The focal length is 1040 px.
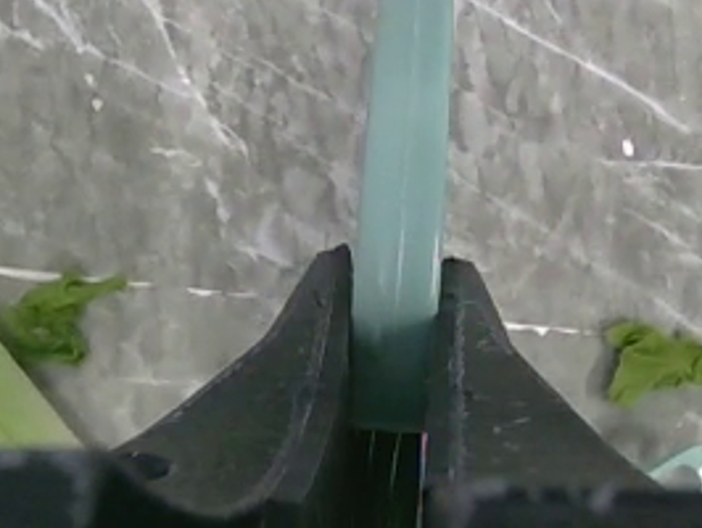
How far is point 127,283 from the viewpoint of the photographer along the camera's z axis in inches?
16.06

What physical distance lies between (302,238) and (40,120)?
0.111 m

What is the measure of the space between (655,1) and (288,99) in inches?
7.13

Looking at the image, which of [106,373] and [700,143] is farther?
[700,143]

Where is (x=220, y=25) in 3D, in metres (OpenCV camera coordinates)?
(-0.054, -0.099, 0.428)

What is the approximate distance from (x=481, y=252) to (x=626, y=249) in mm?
67

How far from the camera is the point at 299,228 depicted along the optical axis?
16.63 inches

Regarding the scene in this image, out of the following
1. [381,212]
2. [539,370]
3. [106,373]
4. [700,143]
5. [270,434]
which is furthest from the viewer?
[700,143]

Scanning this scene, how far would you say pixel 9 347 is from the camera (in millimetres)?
393

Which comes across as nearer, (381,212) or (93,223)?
(381,212)

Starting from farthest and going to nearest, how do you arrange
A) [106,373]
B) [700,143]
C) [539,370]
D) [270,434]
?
[700,143] > [539,370] > [106,373] > [270,434]

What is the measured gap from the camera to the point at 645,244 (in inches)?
17.64

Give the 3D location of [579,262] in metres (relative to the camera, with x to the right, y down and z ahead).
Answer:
(0.099, -0.001, 0.441)

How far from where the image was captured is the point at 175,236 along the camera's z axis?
0.414 metres

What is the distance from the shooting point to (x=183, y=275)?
41.2 cm

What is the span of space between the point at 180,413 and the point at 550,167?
0.371 meters

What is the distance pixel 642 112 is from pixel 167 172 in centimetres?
21.1

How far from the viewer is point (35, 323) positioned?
0.390 meters

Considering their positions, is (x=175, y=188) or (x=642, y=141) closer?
(x=175, y=188)

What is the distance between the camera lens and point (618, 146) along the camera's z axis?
453 millimetres

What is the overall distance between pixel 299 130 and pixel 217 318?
8.3 cm

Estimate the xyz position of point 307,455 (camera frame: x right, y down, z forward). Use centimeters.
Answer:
(-0.3, 1.5, 8.7)

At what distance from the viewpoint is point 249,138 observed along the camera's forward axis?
1.391 ft
